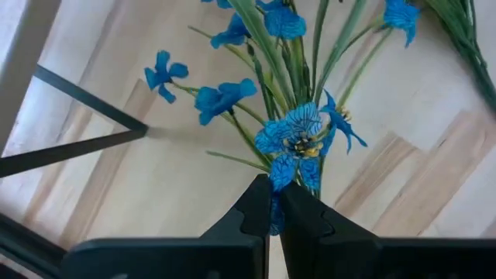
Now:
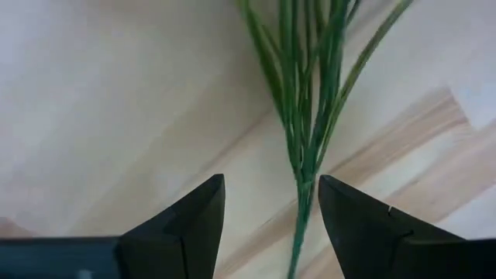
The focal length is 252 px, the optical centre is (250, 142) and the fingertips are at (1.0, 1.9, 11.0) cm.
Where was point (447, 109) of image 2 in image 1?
[399, 144]
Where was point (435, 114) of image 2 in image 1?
[392, 149]
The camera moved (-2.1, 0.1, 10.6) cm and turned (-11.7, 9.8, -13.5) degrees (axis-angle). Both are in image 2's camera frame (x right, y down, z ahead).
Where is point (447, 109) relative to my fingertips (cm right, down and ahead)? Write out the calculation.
In image 1: (399, 144)
Lens distortion: small
With the camera's turn undone = (399, 144) rotated by (11.7, -9.8, 13.5) degrees = (348, 122)
Disparity in x = 348 − 447 = -99 px
Pixels from centre = 348 − 250 = 98 px
Depth = (focal length × move right − pixels from centre × move ahead) / disparity = (252 × (-2.1) − 98 × 10.6) / (-99) = (-529.2 − 1038.8) / (-99) = -1568 / (-99) = 15.8 cm
Right of the camera ≈ 12.5 cm
Down from the camera ≈ -2.1 cm
Offset = (right, down, depth) − fingertips = (12.5, -2.1, 15.8) − (1.0, 1.9, 11.0) = (11.5, -4.0, 4.8) cm
Between the fingers? no
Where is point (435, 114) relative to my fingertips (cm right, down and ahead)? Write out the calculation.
In image 1: (392, 149)
Lens distortion: small
With the camera's turn undone = (392, 149) rotated by (11.7, -9.8, 13.5) degrees = (341, 125)
Disparity in x = 341 − 435 = -94 px
Pixels from centre = 341 − 250 = 91 px
Depth = (focal length × move right − pixels from centre × move ahead) / disparity = (252 × (-2.1) − 91 × 10.6) / (-94) = (-529.2 − 964.6) / (-94) = -1493.8 / (-94) = 15.9 cm
Right of the camera = (x − centre x) × depth / focal length = (435 − 250) × 15.9 / 252 = 11.7 cm
Down from the camera = (y − centre y) × depth / focal length = (114 − 142) × 15.9 / 252 = -1.8 cm
Offset = (right, down, depth) − fingertips = (11.7, -1.8, 15.9) − (1.0, 1.9, 11.0) = (10.7, -3.7, 4.9) cm
Between the fingers? no
